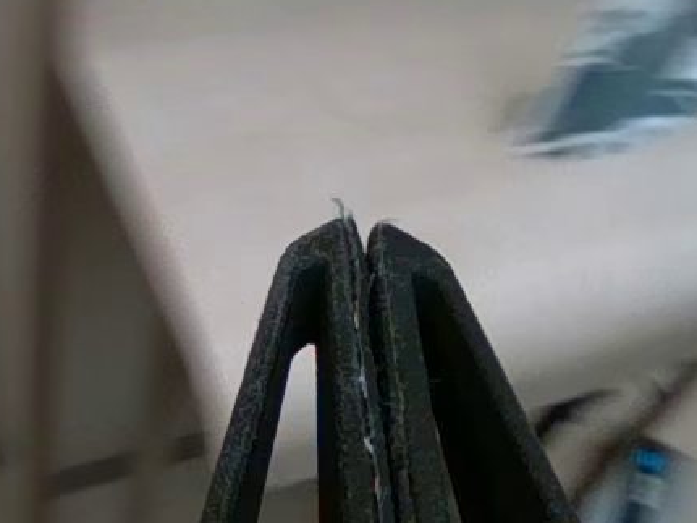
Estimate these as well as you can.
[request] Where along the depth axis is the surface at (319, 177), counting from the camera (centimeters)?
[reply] 45.2 cm
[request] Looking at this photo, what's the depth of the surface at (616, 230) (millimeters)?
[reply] 477 mm
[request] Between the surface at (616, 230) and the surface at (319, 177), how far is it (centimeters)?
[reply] 13.6 cm
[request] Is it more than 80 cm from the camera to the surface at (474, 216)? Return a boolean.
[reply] false
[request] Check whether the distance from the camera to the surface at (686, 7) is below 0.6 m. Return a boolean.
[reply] true
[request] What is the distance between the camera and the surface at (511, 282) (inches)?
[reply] 17.6 in
